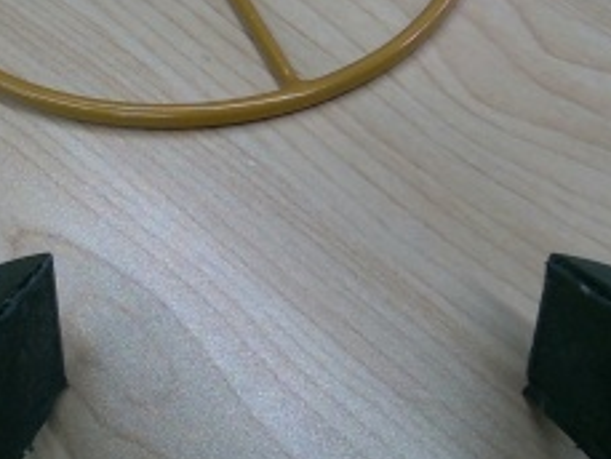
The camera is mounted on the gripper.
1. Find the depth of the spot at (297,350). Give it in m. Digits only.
0.101
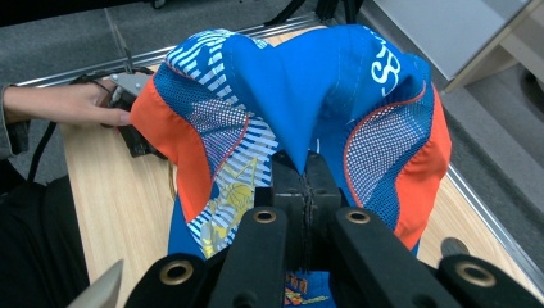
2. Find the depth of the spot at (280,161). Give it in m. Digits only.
0.104
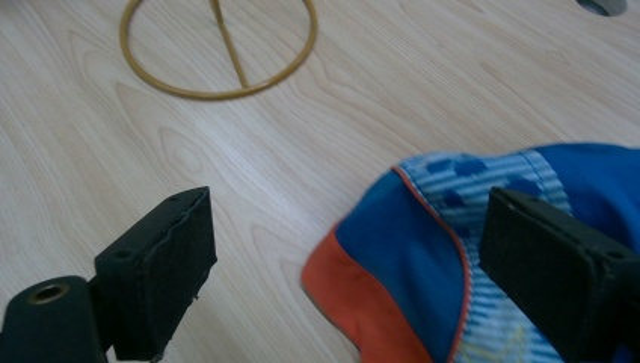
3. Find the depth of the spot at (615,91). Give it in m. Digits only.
0.262
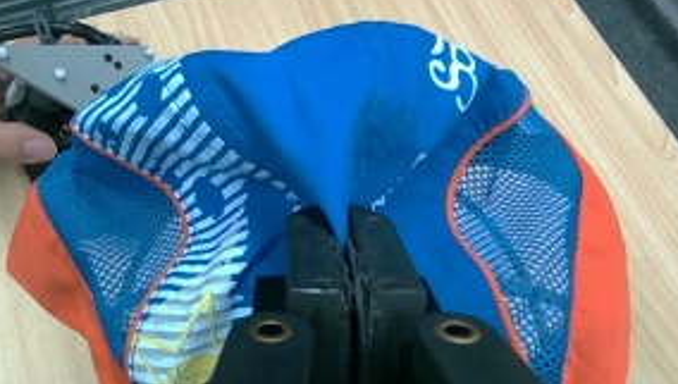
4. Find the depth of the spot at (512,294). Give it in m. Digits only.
0.125
